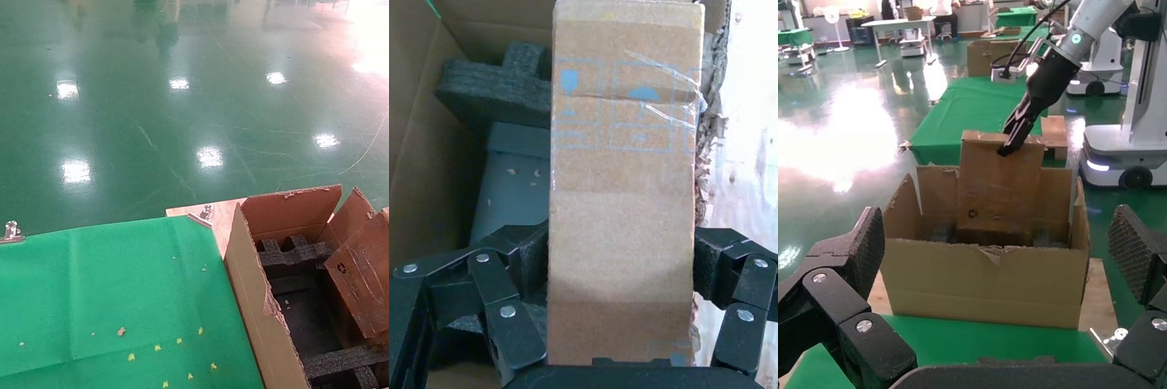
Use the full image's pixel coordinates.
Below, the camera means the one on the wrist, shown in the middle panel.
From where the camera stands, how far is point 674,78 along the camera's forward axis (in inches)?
4.65

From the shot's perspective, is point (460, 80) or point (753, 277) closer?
point (753, 277)

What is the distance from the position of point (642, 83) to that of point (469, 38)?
15.77 inches

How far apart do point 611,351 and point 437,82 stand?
1.348 ft

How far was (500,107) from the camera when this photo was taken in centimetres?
43.7

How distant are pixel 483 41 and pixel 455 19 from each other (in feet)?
0.14

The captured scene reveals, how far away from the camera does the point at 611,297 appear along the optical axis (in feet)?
0.40

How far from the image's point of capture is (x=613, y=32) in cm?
11.8

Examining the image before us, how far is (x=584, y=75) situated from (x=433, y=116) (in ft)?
1.22

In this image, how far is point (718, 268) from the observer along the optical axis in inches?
4.59

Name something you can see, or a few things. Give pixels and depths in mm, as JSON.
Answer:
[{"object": "taped box", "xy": [623, 202], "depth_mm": 120}]

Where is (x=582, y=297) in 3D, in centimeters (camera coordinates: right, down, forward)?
(0.0, 3.5, 12.1)

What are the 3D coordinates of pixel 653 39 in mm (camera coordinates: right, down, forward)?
(23, -52, 118)

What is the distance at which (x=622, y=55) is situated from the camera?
0.12 m

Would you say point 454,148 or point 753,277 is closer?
point 753,277

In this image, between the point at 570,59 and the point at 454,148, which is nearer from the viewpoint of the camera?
the point at 570,59

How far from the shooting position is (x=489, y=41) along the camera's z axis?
0.45 meters

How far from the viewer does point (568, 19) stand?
0.12 m
